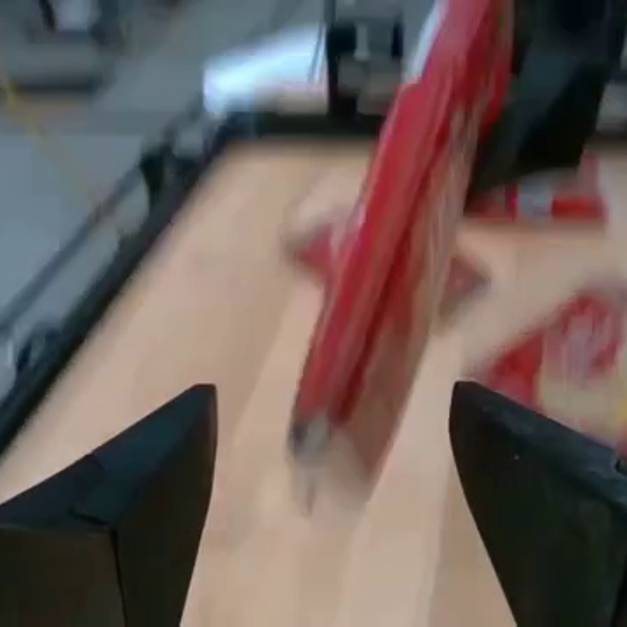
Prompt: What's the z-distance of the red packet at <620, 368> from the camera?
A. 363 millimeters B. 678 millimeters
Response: A

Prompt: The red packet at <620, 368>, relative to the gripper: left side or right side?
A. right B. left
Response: A

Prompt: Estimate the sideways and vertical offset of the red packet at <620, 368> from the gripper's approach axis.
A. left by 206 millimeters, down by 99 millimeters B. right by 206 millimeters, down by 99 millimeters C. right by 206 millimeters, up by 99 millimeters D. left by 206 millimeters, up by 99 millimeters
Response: B

